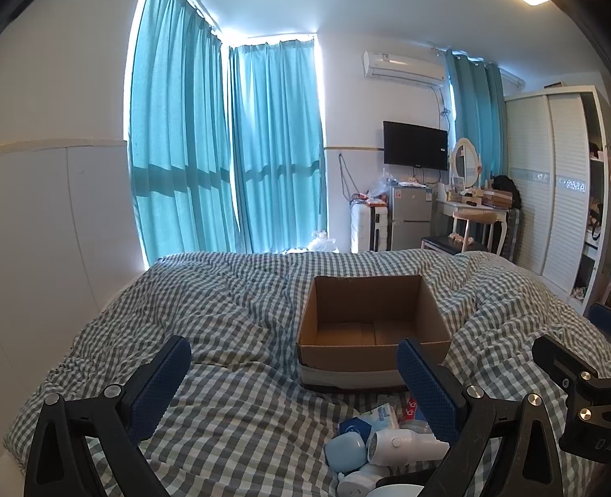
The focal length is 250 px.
Based on this photo, what's the distance between the small fridge seen at (410, 216) and the bed seen at (222, 314) (cm)? A rough figure will do. Don't use digits.
two hundred five centimetres

Compare the depth of the small fridge seen at (410, 216) and the light blue cup seen at (345, 452); which is closer to the camera?
the light blue cup

Let me know the depth of the bed seen at (222, 314). In cm, please. A rough figure will do. Don't use digits.
forty-four centimetres

Depth order question: does the point at (343, 158) come after the point at (149, 107) going away from the camera? Write 1 for yes and 0 for no.
1

Which is further into the scene, the point at (202, 295) or the point at (452, 229)?
the point at (452, 229)

From where this photo was taken, how far away is the point at (407, 356) (cm)? A rough figure will do. Don't use digits.
ten centimetres

